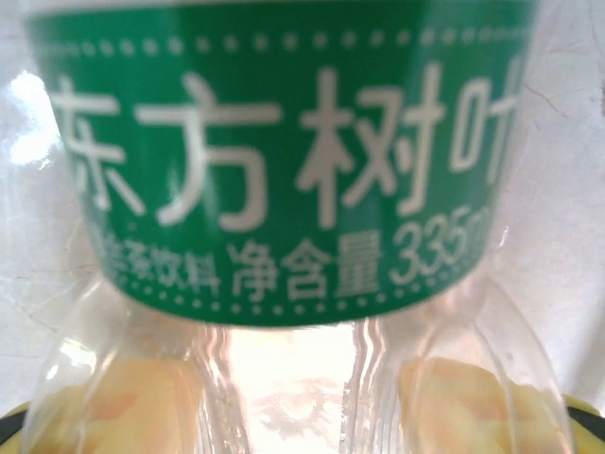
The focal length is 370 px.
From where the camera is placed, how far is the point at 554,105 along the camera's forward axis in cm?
7.3

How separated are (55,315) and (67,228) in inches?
0.88

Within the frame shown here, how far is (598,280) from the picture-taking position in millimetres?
99

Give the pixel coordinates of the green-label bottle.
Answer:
(284, 170)

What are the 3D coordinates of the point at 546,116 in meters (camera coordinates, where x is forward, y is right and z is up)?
(0.074, 0.050, 0.022)

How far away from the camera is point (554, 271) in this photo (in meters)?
0.095

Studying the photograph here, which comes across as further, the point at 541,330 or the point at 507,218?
the point at 541,330

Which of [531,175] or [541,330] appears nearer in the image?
[531,175]

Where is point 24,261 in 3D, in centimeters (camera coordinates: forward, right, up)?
(7.2, -5.3, -0.6)

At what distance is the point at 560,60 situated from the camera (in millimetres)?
68

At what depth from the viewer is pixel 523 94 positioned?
0.071 metres

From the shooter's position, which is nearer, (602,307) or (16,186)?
(16,186)

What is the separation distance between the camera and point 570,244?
9.2 cm

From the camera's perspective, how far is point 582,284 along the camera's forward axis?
0.099 metres

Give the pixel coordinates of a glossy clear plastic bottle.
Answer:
(284,378)

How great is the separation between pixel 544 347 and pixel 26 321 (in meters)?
0.137

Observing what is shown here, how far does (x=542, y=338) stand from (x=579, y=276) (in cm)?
2.2

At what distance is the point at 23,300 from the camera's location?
7.6cm
